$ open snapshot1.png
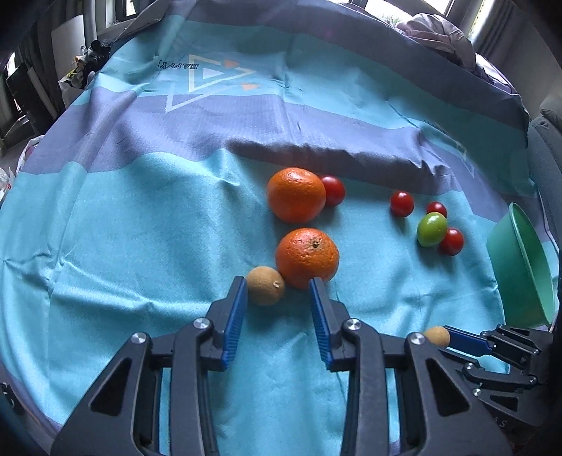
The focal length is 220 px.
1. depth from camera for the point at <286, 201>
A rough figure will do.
152 mm
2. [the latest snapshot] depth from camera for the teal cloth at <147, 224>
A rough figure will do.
138 mm
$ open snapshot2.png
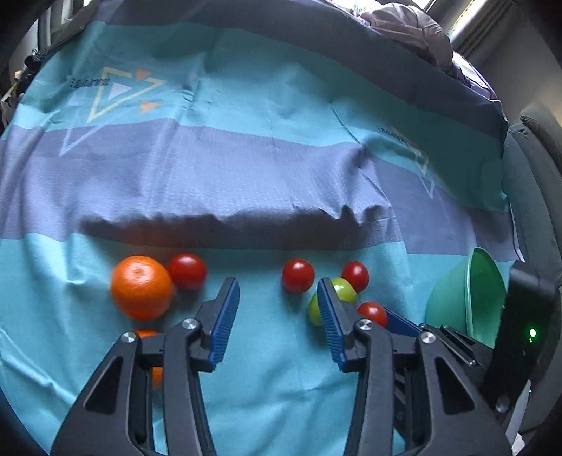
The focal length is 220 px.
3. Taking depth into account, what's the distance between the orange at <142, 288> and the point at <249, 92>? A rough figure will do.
299 mm
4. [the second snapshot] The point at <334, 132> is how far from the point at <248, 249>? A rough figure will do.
230 mm
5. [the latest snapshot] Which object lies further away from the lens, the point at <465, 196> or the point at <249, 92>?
the point at <465, 196>
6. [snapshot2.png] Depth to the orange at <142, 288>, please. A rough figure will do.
108 mm
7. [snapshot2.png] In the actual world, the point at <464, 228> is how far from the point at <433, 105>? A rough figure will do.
322 mm
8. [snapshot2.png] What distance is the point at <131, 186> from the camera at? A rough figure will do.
144 mm
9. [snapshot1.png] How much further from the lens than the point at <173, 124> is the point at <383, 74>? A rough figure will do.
164 mm
